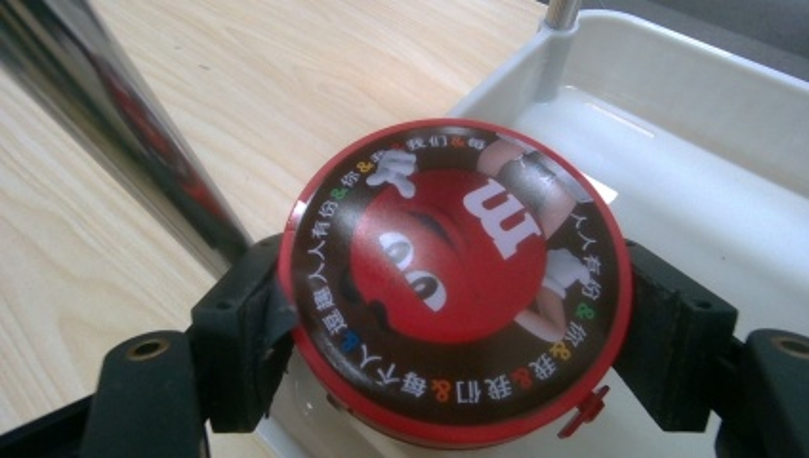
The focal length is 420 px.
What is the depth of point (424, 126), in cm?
9.1
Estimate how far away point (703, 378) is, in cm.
7.0
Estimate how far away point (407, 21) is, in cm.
28.8
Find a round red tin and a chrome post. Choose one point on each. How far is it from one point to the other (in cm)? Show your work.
Round red tin: pixel (456, 277), depth ~ 7.6 cm
Chrome post: pixel (115, 123), depth ~ 5.4 cm
Difference across the image ~ 5.3 cm
Depth difference = 7.6 - 5.4 = 2.2 cm
Total distance = sqrt(difference across the image**2 + depth difference**2) = sqrt(5.3**2 + 2.2**2) = 5.7 cm
